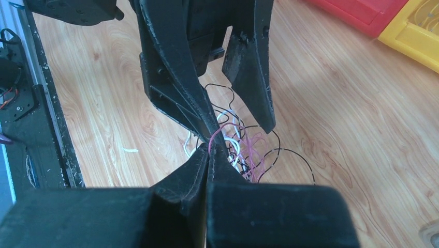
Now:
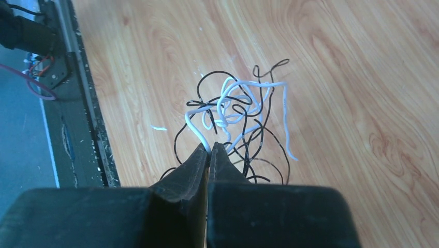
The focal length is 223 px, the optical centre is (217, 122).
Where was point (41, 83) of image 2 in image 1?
[2, 115]
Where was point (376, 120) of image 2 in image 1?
[304, 128]
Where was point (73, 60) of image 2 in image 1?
[40, 92]
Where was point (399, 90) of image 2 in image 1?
[316, 106]
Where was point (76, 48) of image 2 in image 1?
[43, 81]
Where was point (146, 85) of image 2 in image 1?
[117, 112]
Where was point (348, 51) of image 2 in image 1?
[280, 79]
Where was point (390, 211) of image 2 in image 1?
hidden
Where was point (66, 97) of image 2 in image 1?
[31, 128]
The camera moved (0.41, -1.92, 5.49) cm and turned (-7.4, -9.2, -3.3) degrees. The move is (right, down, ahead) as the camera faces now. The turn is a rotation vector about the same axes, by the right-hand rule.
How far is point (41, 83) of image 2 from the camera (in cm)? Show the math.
Same point in image 1: (2, 115)
Lens distortion: small
Corrected for the turn = (2, 115) rotated by (7.4, 9.2, 3.3) degrees = (61, 78)
Shift in x = 61 - 41 = 20 px
Pixels from centre = 61 - 217 = -156 px
Depth = (focal length * move right - pixels from centre * move ahead) / shift = (223 * 0.41 - (-156) * 5.49) / 20 = (91.43 - (-856.44)) / 20 = 947.87 / 20 = 47.4 cm
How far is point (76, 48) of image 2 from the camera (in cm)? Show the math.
Same point in image 1: (43, 81)
Lens distortion: small
Corrected for the turn = (43, 81) rotated by (7.4, 9.2, 3.3) degrees = (93, 48)
Shift in x = 93 - 76 = 17 px
Pixels from centre = 93 - 217 = -124 px
Depth = (focal length * move right - pixels from centre * move ahead) / shift = (223 * 0.41 - (-124) * 5.49) / 17 = (91.43 - (-680.76)) / 17 = 772.19 / 17 = 45.4 cm
